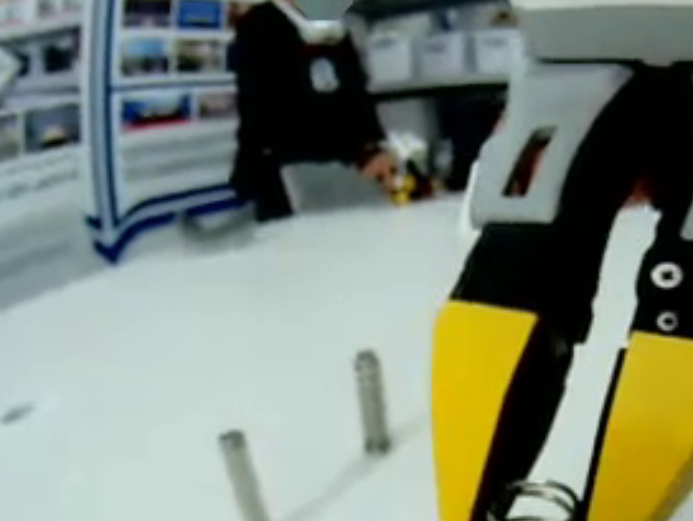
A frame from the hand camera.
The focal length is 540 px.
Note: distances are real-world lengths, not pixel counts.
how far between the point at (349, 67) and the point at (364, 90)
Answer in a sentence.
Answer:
The estimated distance from the point at (364, 90) to the point at (349, 67) is 0.1 meters.
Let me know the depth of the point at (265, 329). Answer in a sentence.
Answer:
The camera's distance to the point at (265, 329) comes out to 0.5 meters.
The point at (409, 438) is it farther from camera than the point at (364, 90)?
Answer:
no
